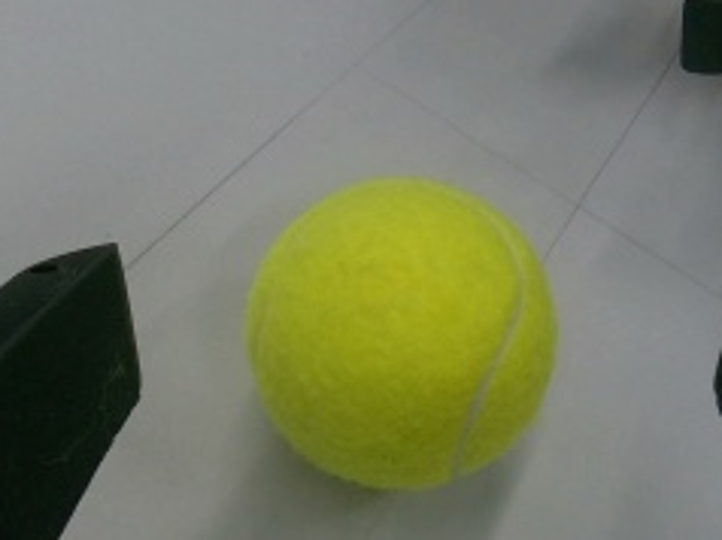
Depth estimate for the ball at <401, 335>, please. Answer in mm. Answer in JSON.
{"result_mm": 116}
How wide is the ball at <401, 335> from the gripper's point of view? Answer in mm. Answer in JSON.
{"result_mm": 62}
